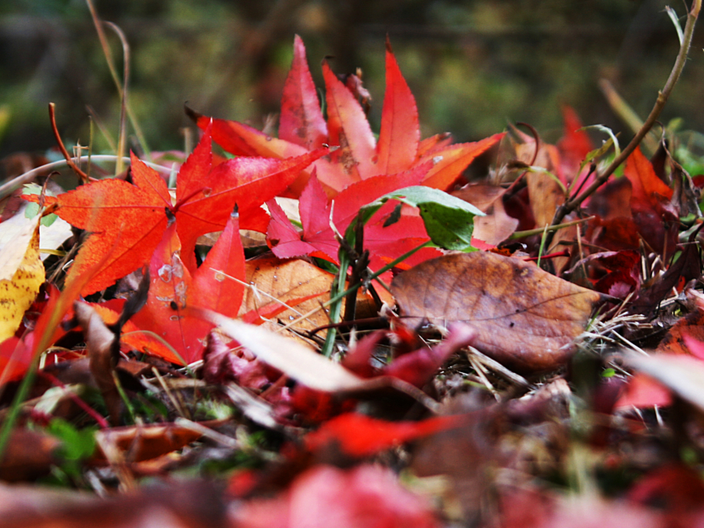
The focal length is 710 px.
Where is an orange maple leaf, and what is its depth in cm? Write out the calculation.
Location: (148, 202)
Opposite edges: (69, 271), (328, 151)
Span in the image = √((328 - 69)² + (271 - 151)²) = 285 px
Physical span ≈ 6.3 cm
Distance from the camera = focal length × physical span / span in the image = 710 × 6.3 / 285 = 15.7 cm
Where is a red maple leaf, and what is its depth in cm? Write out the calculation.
Location: (350, 133)
Opposite edges: (187, 110), (499, 140)
Span in the image = √((499 - 187)² + (140 - 110)²) = 313 px
Physical span ≈ 8.3 cm
Distance from the camera = focal length × physical span / span in the image = 710 × 8.3 / 313 = 18.8 cm
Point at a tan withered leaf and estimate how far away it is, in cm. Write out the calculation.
Location: (498, 306)
Opposite edges: (395, 279), (583, 329)
Span in the image = √((583 - 395)² + (329 - 279)²) = 195 px
Physical span ≈ 4.0 cm
Distance from the camera = focal length × physical span / span in the image = 710 × 4.0 / 195 = 14.6 cm
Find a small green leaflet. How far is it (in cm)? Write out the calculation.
Location: (434, 214)
Opposite edges: (380, 197), (473, 228)
Span in the image = √((473 - 380)² + (228 - 197)²) = 98 px
Physical span ≈ 1.9 cm
Distance from the camera = focal length × physical span / span in the image = 710 × 1.9 / 98 = 13.8 cm
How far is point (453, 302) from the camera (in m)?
0.148
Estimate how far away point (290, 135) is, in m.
0.197
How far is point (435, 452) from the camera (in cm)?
10.0
